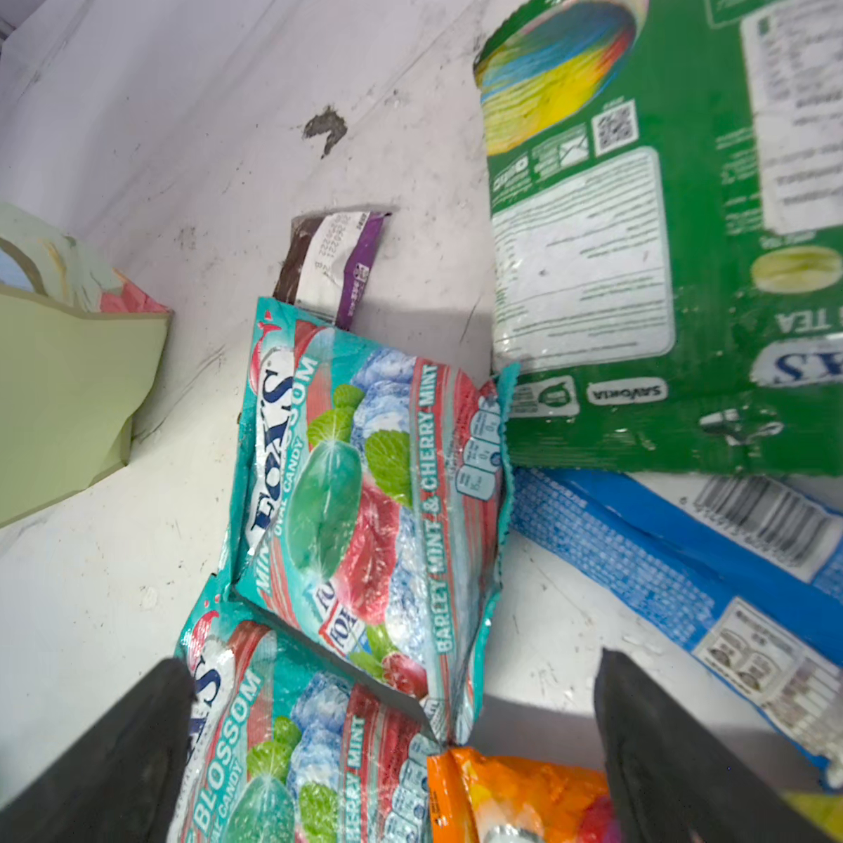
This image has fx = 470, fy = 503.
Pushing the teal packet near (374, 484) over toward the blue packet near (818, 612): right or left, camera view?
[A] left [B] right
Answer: B
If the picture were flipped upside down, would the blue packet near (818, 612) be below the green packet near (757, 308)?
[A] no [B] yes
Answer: A
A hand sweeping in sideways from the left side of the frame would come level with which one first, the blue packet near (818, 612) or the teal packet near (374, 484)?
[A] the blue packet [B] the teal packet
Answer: B
